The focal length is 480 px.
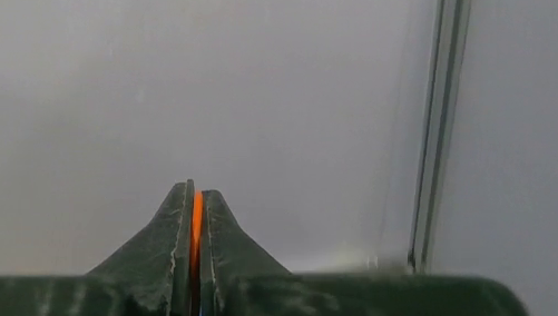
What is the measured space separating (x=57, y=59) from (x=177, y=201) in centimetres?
56.7

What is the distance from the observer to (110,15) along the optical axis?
0.587m

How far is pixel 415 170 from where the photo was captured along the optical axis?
831 mm

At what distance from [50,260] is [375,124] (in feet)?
1.925

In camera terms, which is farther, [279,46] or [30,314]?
[279,46]

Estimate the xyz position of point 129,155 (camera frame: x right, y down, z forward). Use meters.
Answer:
(-0.227, -0.004, 0.706)

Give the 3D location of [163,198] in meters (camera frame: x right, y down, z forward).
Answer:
(-0.188, 0.065, 0.762)

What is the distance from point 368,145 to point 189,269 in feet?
2.330

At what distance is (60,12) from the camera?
1.872 ft

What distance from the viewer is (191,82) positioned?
66.3 cm

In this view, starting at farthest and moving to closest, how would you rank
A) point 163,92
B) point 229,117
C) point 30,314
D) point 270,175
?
point 270,175 > point 229,117 > point 163,92 > point 30,314

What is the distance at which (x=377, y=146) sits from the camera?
789mm

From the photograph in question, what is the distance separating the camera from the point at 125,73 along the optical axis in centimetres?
63.4

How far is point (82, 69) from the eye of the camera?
0.618 m

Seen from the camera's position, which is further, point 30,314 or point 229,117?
point 229,117

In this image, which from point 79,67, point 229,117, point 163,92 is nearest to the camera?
point 79,67

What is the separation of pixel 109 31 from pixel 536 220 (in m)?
0.556

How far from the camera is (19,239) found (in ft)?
2.463

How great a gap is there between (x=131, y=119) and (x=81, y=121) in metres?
0.072

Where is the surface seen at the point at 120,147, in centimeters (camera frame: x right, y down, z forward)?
(-23.7, -1.6, 69.5)

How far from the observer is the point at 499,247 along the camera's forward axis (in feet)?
2.185

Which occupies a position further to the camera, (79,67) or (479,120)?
(479,120)

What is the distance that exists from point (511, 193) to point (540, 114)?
113 millimetres
